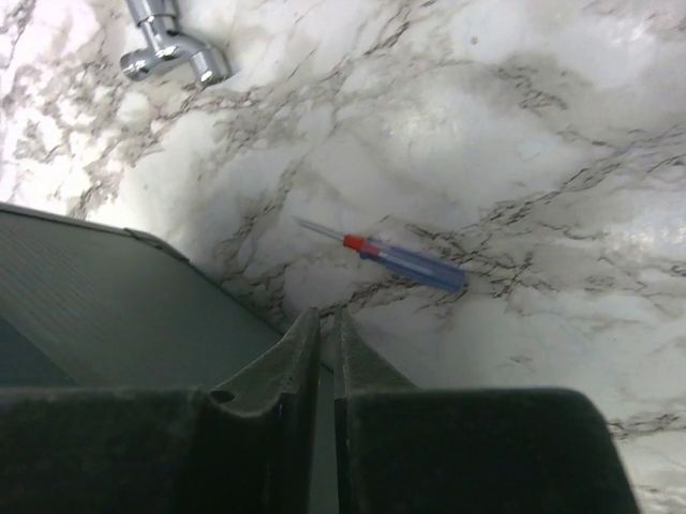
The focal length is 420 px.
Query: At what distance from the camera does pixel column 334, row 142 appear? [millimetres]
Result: That's 276 millimetres.
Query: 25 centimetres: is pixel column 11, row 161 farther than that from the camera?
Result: Yes
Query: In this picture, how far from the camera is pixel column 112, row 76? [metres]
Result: It's about 0.341 metres away.
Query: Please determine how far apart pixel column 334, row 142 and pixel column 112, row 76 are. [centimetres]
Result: I'd say 21.0 centimetres.
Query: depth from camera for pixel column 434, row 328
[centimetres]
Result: Its depth is about 29.6 centimetres.
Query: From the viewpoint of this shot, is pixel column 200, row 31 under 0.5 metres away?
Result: Yes
